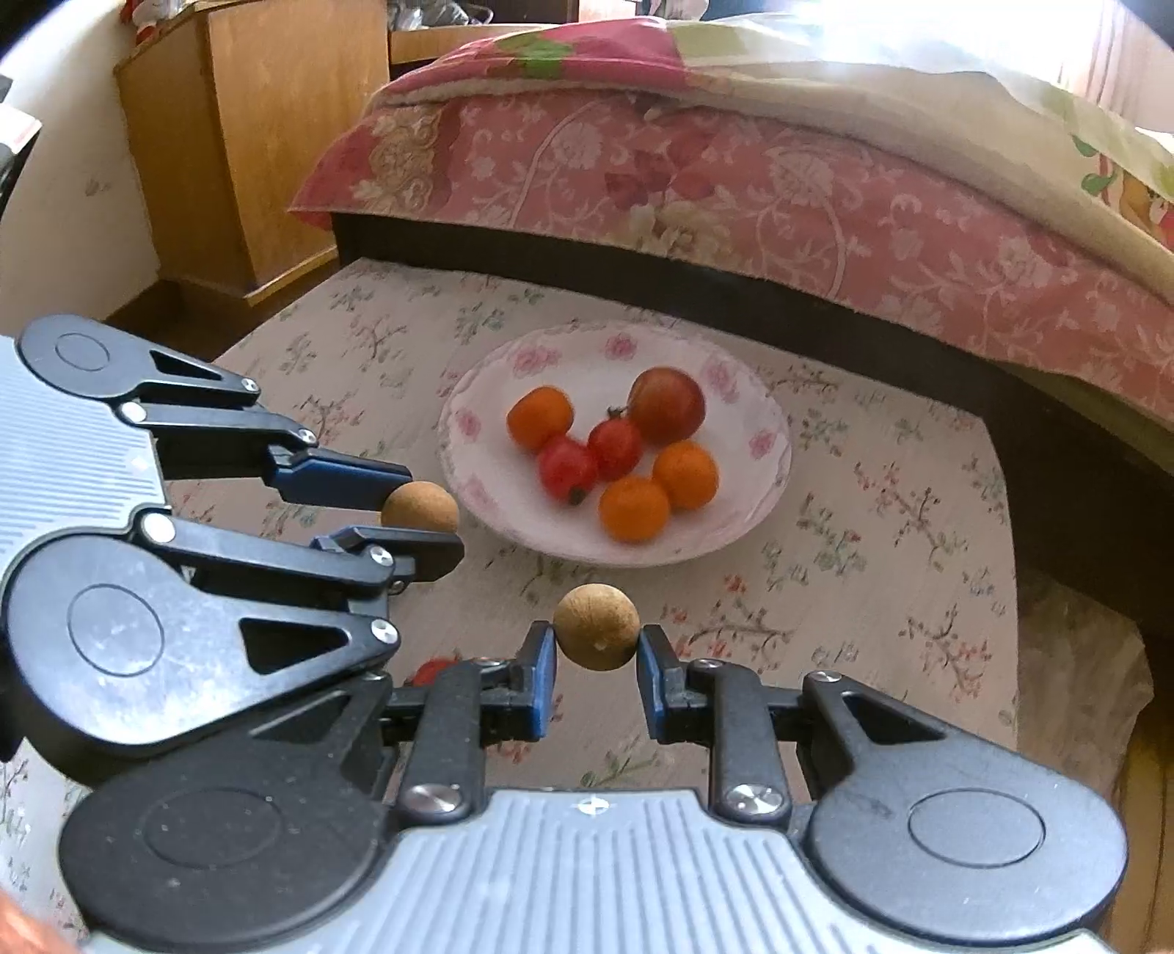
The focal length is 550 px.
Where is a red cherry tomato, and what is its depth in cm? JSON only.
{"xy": [569, 472], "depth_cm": 25.8}
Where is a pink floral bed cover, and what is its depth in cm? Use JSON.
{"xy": [580, 130], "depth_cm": 33.2}
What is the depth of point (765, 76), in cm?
26.1
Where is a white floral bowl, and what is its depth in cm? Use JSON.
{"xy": [593, 362], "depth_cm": 33.3}
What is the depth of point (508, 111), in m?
0.347
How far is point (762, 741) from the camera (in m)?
0.070
